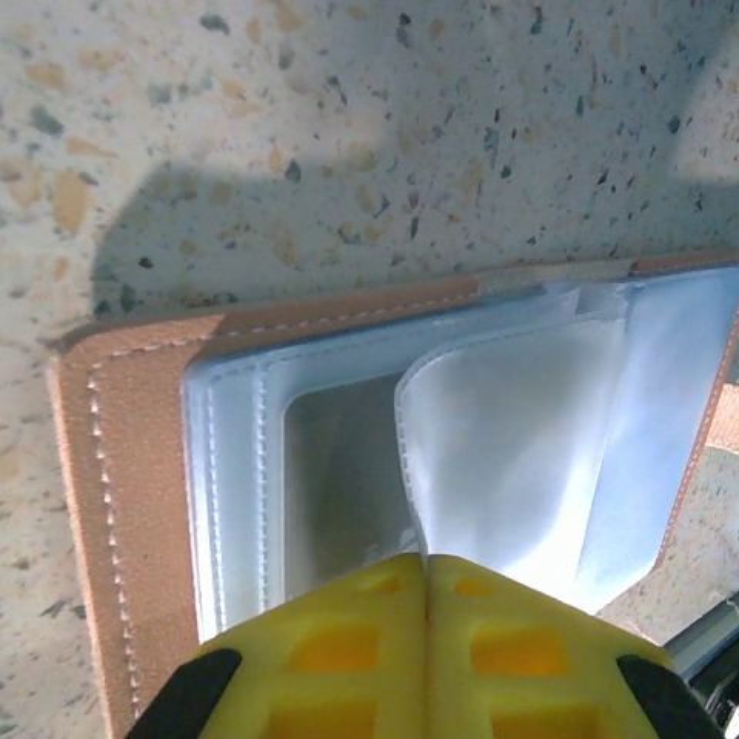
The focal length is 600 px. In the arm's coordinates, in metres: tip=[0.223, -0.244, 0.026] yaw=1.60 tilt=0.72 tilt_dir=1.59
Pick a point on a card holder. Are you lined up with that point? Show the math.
Card holder: at (119, 464)
Where the gripper would land if lowered straight down: (384, 550)
Offset right in the image ≈ -0.034 m
Offset up in the image ≈ 0.032 m
Image right, in the arm's axes = (cos(yaw), sin(yaw)) = (cos(1.60), sin(1.60)) = (-0.029, 1.000)
Image up, in the arm's axes = (-sin(yaw), cos(yaw)) = (-1.000, -0.029)
Move = offset right * image right + offset up * image up = -0.034 * (-0.029, 1.000) + 0.032 * (-1.000, -0.029) = (-0.031, -0.035) m
Target = tip + move = (0.223, -0.244) + (-0.031, -0.035) = (0.192, -0.279) m
Length of the move = sqrt((-0.031)^2 + (-0.035)^2) = 0.047 m
Lined up (within 0.02 m)? 0.047 >= 0.02, so no
